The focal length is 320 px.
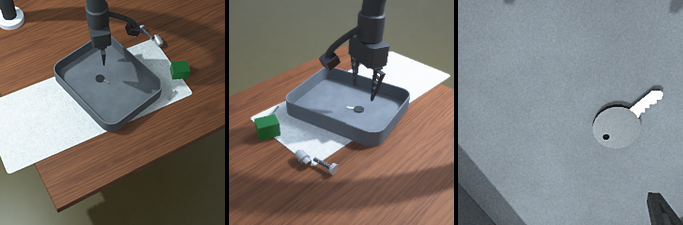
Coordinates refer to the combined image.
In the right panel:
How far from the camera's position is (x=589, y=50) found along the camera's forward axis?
16.8 cm

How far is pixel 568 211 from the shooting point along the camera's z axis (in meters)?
0.220

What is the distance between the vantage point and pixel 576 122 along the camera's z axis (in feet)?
0.618

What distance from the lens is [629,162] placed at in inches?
7.87

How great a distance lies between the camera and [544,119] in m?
0.189

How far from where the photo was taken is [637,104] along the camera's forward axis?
0.178 m

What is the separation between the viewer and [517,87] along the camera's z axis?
180mm
